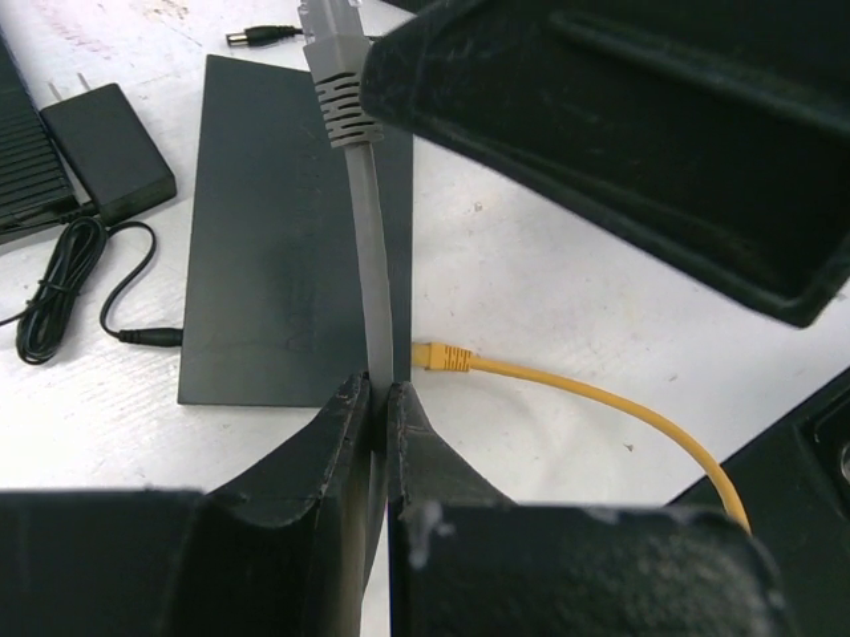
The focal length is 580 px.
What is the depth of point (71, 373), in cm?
24.7
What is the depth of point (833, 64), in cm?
7.0
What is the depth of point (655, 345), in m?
0.330
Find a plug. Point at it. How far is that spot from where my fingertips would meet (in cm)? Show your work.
Where the fingertips would meet: pixel (380, 391), depth ~ 14.9 cm
Plug: pixel (108, 149), depth ~ 24.3 cm
Ahead = object depth - fingertip depth = 24.3 - 14.9 = 9.4 cm
Right of the fingertips ~ -11.9 cm
Down from the fingertips ~ -9.2 cm
Total distance = sqrt(ahead**2 + right**2 + down**2) = sqrt(9.4**2 + (-11.9)**2 + (-9.2)**2) = 17.7 cm
